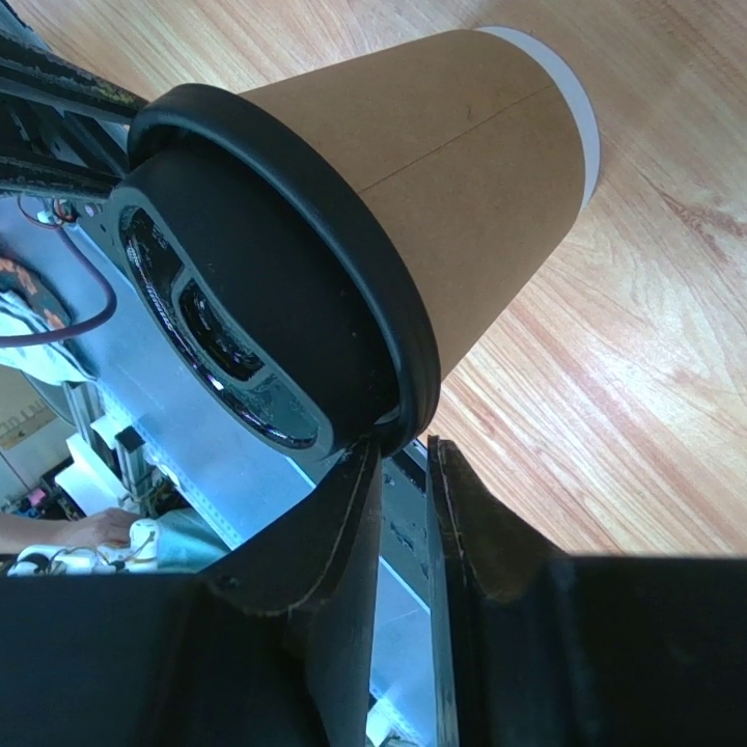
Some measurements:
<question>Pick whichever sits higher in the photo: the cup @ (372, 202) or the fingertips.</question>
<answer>The cup @ (372, 202)</answer>
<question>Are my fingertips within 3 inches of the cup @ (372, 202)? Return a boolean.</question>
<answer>True</answer>
